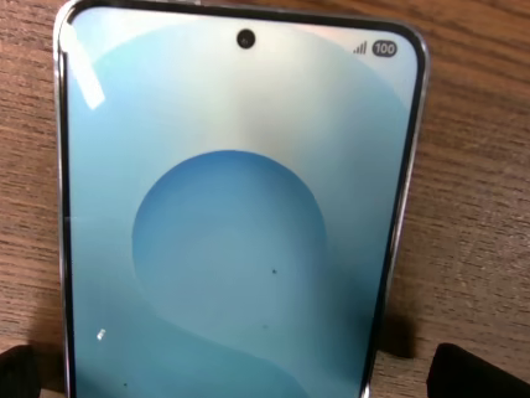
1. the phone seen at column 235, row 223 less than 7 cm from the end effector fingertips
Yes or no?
yes
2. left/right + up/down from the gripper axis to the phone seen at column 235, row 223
right by 0.1 cm; up by 3.4 cm
